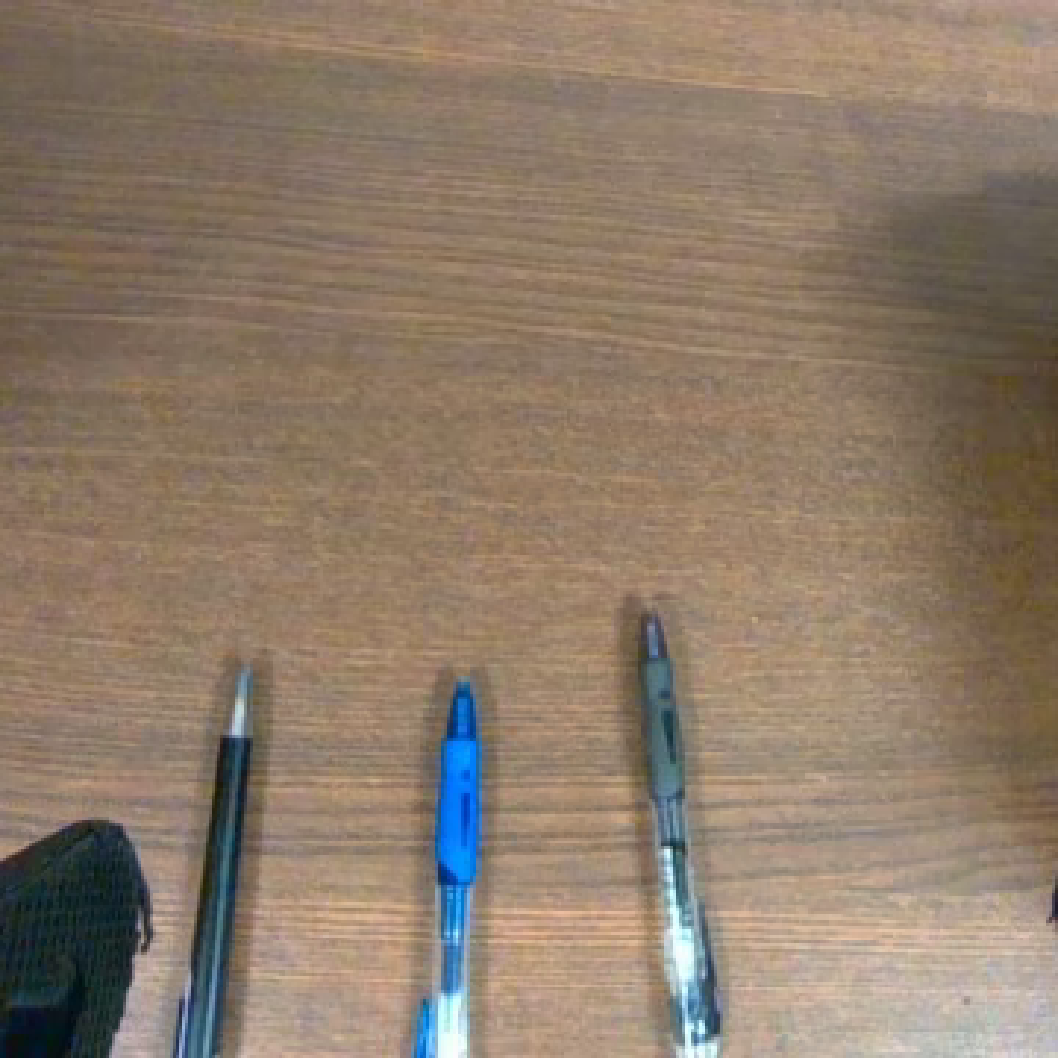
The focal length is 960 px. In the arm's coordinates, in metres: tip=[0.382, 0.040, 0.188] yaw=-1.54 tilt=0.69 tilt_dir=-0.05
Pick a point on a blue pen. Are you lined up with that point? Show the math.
Blue pen: at (456, 812)
Spot straight below the gripper: (563, 792)
Gap right in the picture ≈ -0.030 m
Gap up in the picture ≈ -0.006 m
Picture right, in the arm's axes = (cos(yaw), sin(yaw)) = (cos(-1.54), sin(-1.54)) = (0.031, -1.000)
Picture up, in the arm's axes = (-sin(yaw), cos(yaw)) = (1.000, 0.031)
Move = gap right × picture right + gap up × picture up = -0.030 × (0.031, -1.000) + (-0.006) × (1.000, 0.031) = (-0.007, 0.030) m
Target = tip + move = (0.382, 0.040) + (-0.007, 0.030) = (0.375, 0.070) m
Distance to move = √((-0.007)² + 0.030²) = 0.031 m
Lined up (within 0.02 m)? 0.031 ≥ 0.02, so no
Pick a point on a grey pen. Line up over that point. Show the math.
Grey pen: at (686, 924)
Spot straight below the gripper: (563, 792)
Gap right in the picture ≈ 0.037 m
Gap up in the picture ≈ -0.037 m
Picture right, in the arm's axes = (cos(yaw), sin(yaw)) = (cos(-1.54), sin(-1.54)) = (0.031, -1.000)
Picture up, in the arm's axes = (-sin(yaw), cos(yaw)) = (1.000, 0.031)
Move = gap right × picture right + gap up × picture up = 0.037 × (0.031, -1.000) + (-0.037) × (1.000, 0.031) = (-0.036, -0.038) m
Target = tip + move = (0.382, 0.040) + (-0.036, -0.038) = (0.346, 0.002) m
Distance to move = √((-0.036)² + (-0.038)²) = 0.052 m
Already lined up (within 0.02 m)? 0.052 ≥ 0.02, so no
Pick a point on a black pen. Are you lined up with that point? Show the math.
Black pen: at (204, 1000)
Spot straight below the gripper: (563, 792)
Gap right in the picture ≈ -0.098 m
Gap up in the picture ≈ -0.057 m
Picture right, in the arm's axes = (cos(yaw), sin(yaw)) = (cos(-1.54), sin(-1.54)) = (0.031, -1.000)
Picture up, in the arm's axes = (-sin(yaw), cos(yaw)) = (1.000, 0.031)
Move = gap right × picture right + gap up × picture up = -0.098 × (0.031, -1.000) + (-0.057) × (1.000, 0.031) = (-0.060, 0.096) m
Target = tip + move = (0.382, 0.040) + (-0.060, 0.096) = (0.322, 0.136) m
Distance to move = √((-0.060)² + 0.096²) = 0.113 m
Lined up (within 0.02 m)? 0.113 ≥ 0.02, so no
